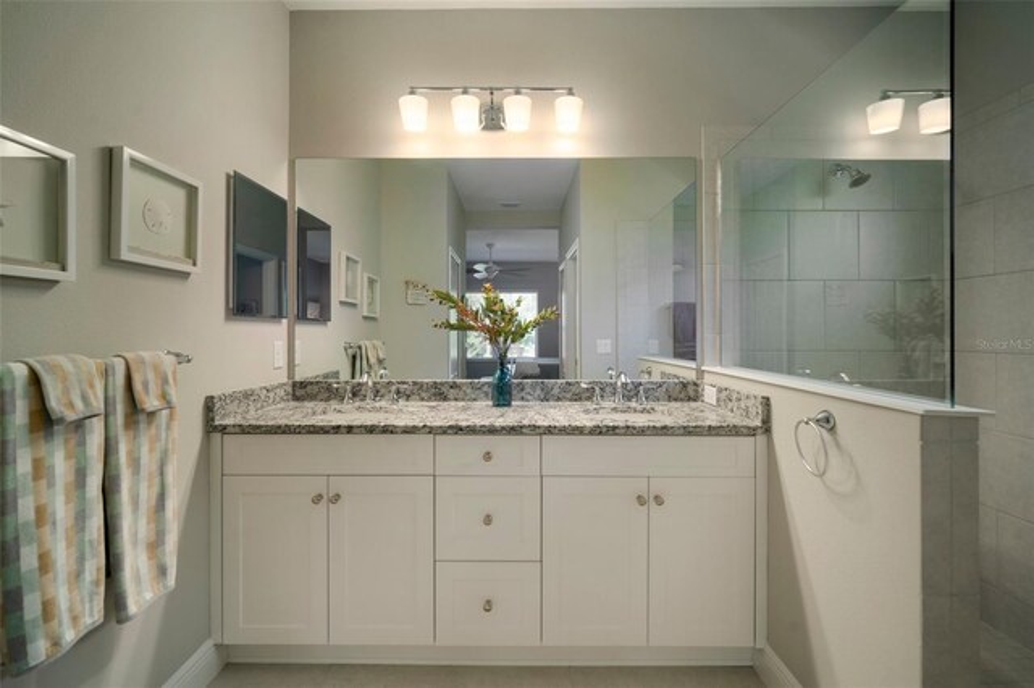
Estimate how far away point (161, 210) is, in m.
1.438
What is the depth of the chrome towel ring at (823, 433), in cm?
146.1
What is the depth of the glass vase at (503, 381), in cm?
216.4
